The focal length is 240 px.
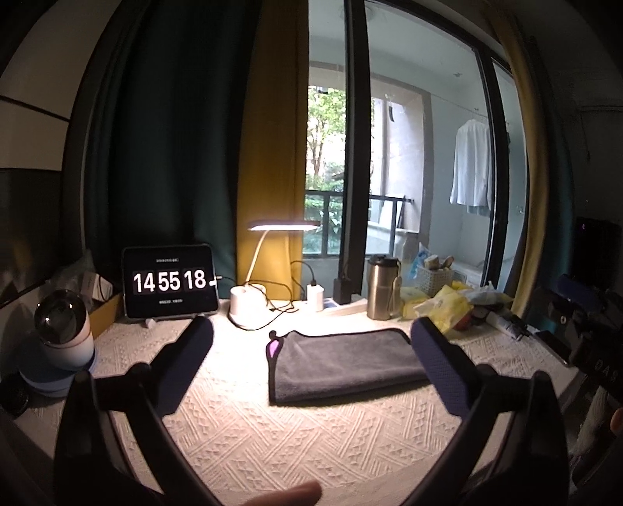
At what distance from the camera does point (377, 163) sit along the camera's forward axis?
2654mm

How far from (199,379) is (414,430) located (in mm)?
343

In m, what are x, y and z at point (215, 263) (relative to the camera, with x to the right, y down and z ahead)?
(-0.254, 0.030, 0.612)

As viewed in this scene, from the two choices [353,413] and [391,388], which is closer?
[353,413]

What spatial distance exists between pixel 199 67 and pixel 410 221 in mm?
2429

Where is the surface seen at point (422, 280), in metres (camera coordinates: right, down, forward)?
(0.347, 0.087, 0.672)

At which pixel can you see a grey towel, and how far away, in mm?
(343, 362), 403 mm

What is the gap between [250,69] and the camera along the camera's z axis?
451 mm

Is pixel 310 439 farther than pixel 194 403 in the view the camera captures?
No

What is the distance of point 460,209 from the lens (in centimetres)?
224.4

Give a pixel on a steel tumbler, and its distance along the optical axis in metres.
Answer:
[382, 288], 0.568 metres

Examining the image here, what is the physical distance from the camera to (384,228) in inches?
101.32

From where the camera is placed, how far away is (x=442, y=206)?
2248 millimetres

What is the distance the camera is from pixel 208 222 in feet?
1.891

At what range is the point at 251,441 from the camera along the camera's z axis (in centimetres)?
22.8

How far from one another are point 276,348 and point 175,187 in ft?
1.494

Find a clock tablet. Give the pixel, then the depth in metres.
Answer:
(169,280), 0.514 metres

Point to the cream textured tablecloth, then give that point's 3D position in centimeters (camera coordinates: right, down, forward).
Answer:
[304,435], at (-0.7, 24.2, 24.8)

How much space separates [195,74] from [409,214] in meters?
2.436

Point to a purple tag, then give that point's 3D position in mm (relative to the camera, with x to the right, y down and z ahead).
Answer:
(273, 347), at (-73, 192, 454)

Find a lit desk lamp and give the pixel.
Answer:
(247,307)

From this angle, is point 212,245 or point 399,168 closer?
point 212,245

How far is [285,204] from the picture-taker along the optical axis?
1.896 feet
